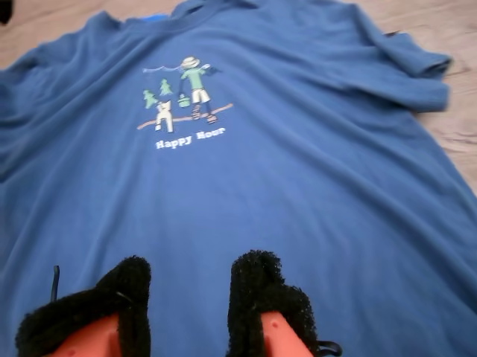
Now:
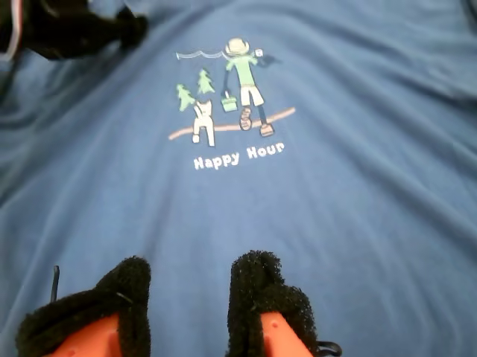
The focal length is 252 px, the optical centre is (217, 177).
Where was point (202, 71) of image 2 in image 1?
[163, 80]
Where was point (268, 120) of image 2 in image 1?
[213, 112]
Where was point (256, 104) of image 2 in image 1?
[204, 101]
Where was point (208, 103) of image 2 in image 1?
[168, 101]
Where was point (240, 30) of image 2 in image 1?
[191, 50]
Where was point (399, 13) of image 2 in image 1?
[307, 34]
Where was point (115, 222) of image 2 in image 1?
[96, 188]
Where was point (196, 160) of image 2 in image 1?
[158, 142]
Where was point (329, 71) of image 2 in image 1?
[256, 76]
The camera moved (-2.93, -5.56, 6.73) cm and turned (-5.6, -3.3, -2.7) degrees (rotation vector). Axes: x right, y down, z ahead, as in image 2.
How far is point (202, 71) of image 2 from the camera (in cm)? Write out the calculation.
In image 1: (163, 80)
Lens distortion: small
Corrected for the turn = (163, 80) rotated by (5.6, 3.3, 2.7) degrees = (181, 49)
Parallax in y = 49 − 71 = -22 px
Pixels from centre = 49 − 177 = -128 px
Depth = (focal length × move down − pixels from centre × move ahead) ÷ parallax = (252 × (-5.56) − (-128) × 6.73) ÷ (-22) = (-1401.12 − (-861.44)) ÷ (-22) = -539.68 ÷ (-22) = 24.5 cm
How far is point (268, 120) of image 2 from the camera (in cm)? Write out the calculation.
In image 1: (213, 112)
Lens distortion: small
Corrected for the turn = (213, 112) rotated by (5.6, 3.3, 2.7) degrees = (231, 85)
Parallax in x = 231 − 268 = -37 px
Pixels from centre = 231 − 217 = 14 px
Depth = (focal length × move right − pixels from centre × move ahead) ÷ parallax = (252 × (-2.93) − 14 × 6.73) ÷ (-37) = (-738.36 − 94.22) ÷ (-37) = -832.58 ÷ (-37) = 22.5 cm
